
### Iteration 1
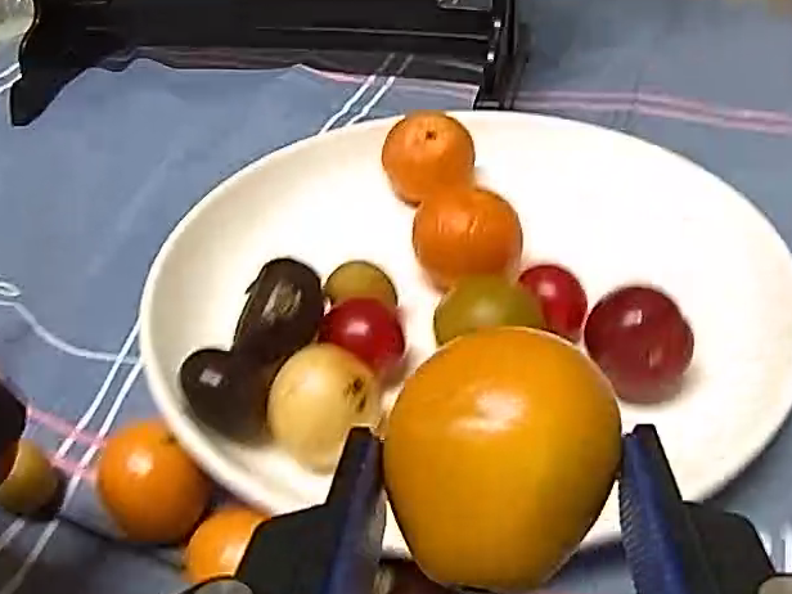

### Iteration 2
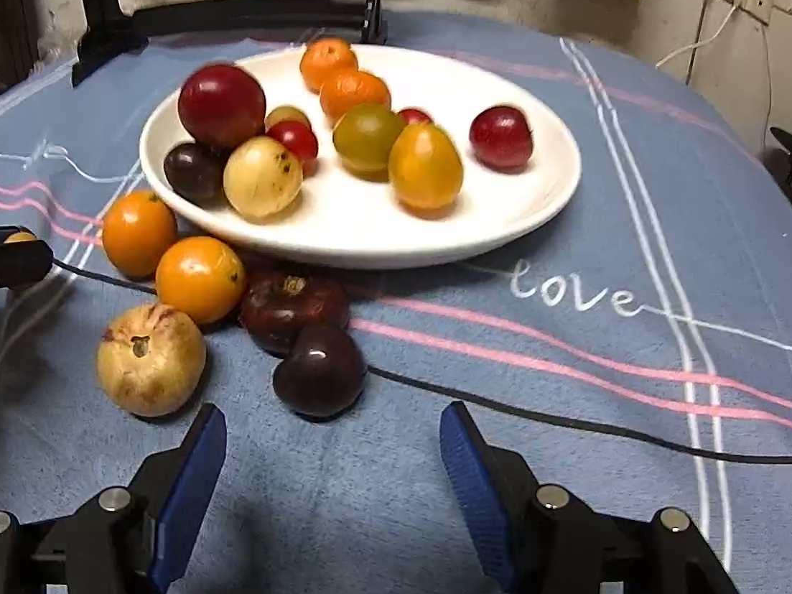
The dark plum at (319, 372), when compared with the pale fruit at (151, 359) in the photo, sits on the right.
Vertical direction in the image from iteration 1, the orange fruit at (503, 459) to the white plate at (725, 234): up.
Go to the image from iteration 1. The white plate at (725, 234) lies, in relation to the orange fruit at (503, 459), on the right side of it in the image.
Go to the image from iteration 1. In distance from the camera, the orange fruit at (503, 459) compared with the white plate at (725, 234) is closer.
